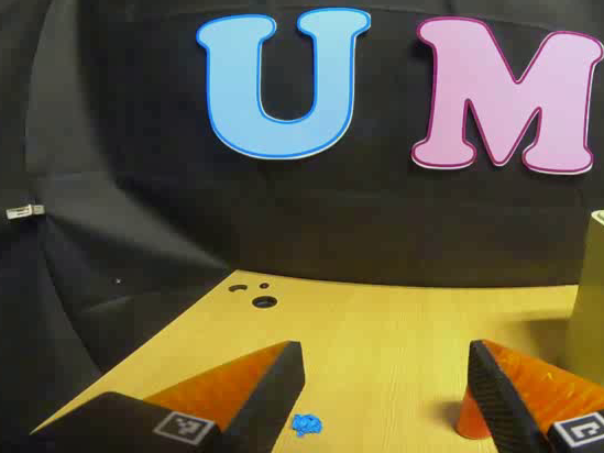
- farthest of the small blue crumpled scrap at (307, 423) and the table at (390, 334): the table
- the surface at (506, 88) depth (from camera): 19.6 in
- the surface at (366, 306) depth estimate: 28.2 in
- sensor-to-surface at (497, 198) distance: 23.1 in
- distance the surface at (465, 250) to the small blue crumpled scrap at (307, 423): 19.2 in
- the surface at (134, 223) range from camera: 31.9 in
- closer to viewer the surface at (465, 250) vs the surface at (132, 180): the surface at (465, 250)
